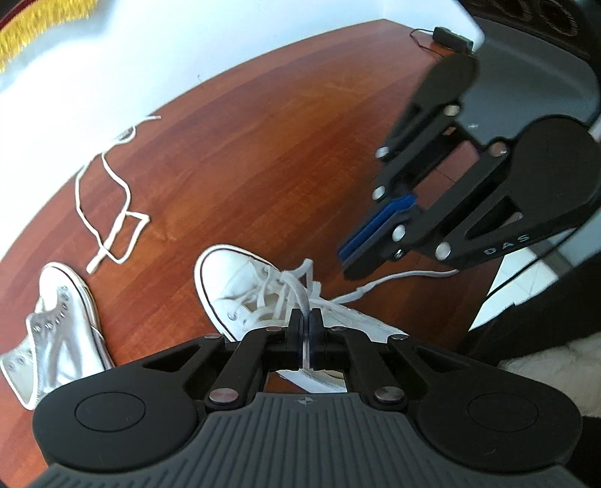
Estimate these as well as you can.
From where the picture was taken, the reddish wooden table at pixel (263, 131) is about 44.7 cm away.
The depth of the white high-top sneaker at pixel (244, 289) is 26.3 cm.
Taking depth into account, the reddish wooden table at pixel (263, 131) and the white high-top sneaker at pixel (244, 289) are 29.9 cm apart.
How much farther the spot at (260, 65) is than the spot at (178, 279) from the camera: 26.3 cm.
Measured from the camera, the spot at (299, 330) is 11.9 cm away.
Looking through the camera, the spot at (302, 117) is about 46.6 cm away.
